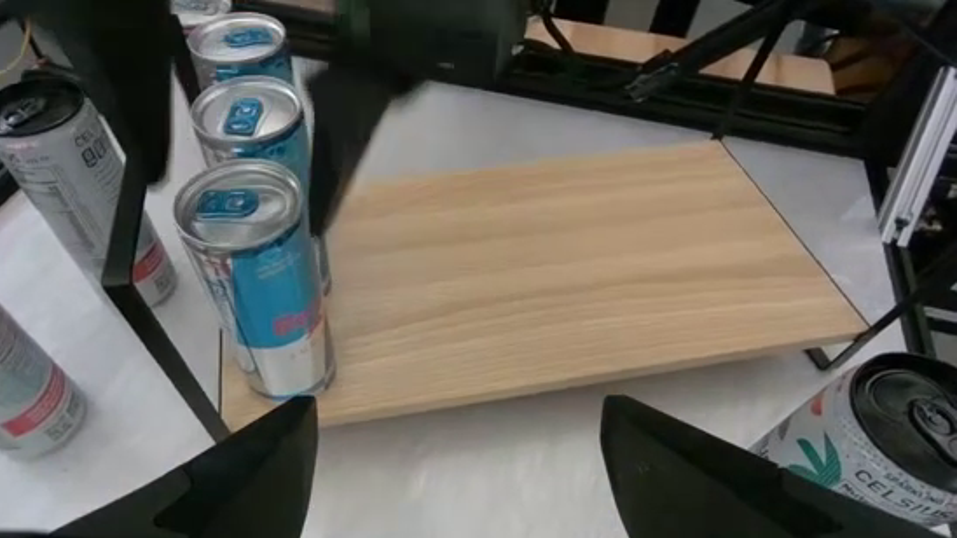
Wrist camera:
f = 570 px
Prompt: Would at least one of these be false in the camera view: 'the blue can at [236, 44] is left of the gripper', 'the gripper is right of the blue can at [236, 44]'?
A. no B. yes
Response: A. no

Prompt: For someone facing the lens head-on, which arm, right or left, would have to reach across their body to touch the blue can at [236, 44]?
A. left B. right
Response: A. left

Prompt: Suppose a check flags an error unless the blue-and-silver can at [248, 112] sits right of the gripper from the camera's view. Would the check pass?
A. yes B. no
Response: B. no

